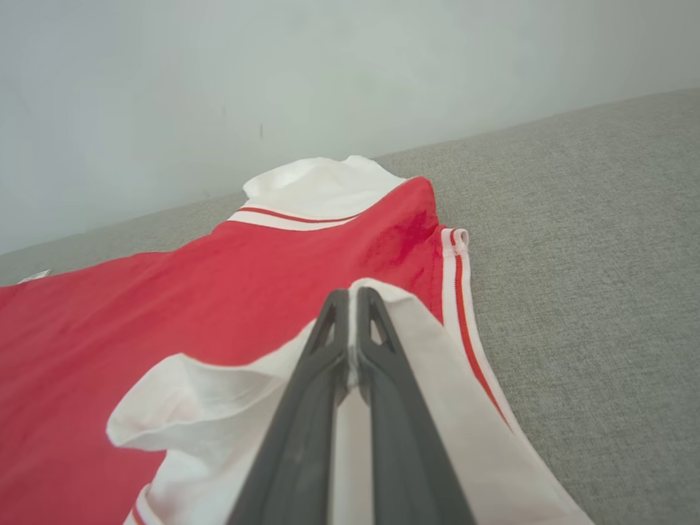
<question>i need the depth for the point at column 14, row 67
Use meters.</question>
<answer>0.431</answer>
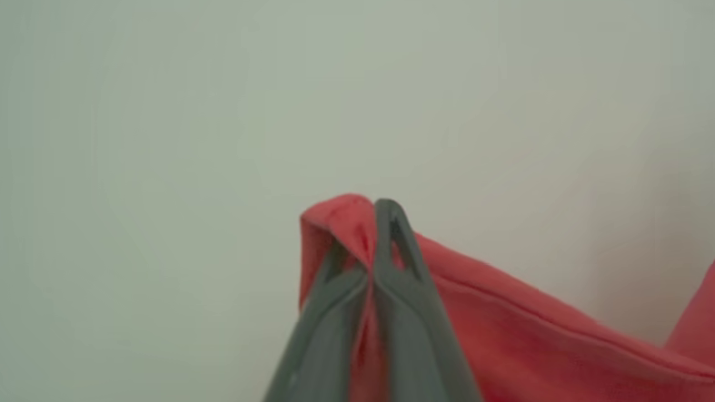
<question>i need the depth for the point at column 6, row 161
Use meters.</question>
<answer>0.285</answer>
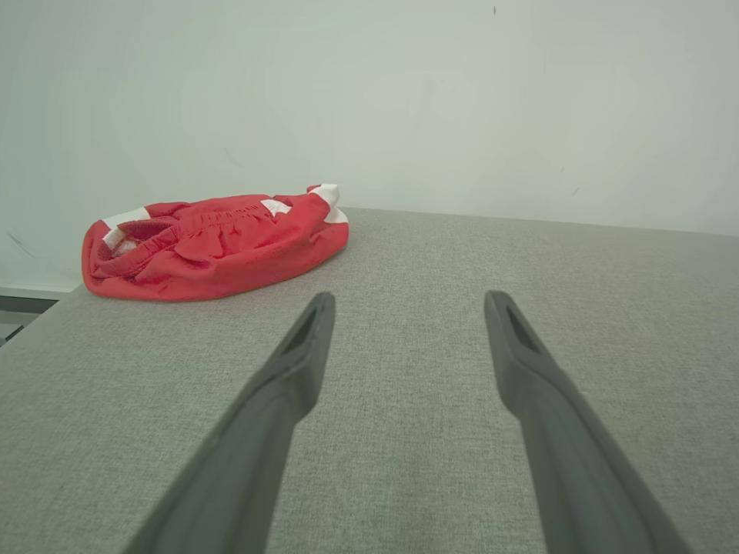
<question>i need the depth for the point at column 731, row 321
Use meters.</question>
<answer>0.273</answer>
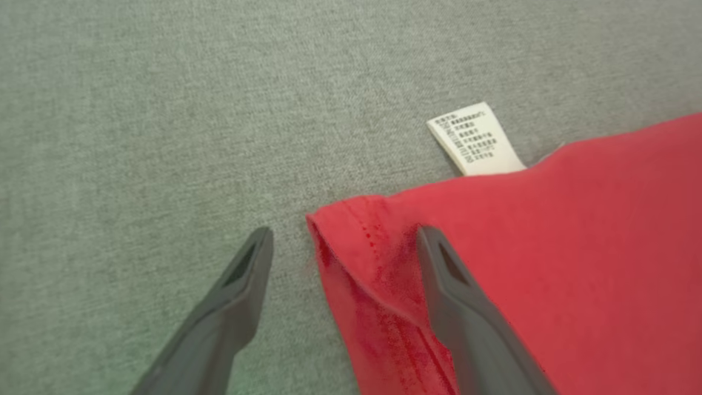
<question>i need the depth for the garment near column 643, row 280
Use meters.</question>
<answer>0.119</answer>
